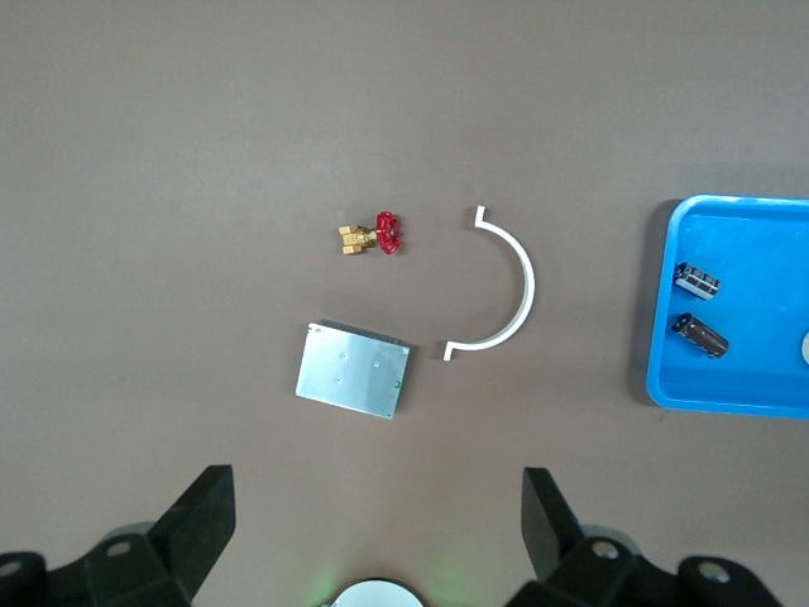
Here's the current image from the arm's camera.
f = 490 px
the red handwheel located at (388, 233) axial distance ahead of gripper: 0.43 m
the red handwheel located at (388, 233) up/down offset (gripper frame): up by 0.11 m
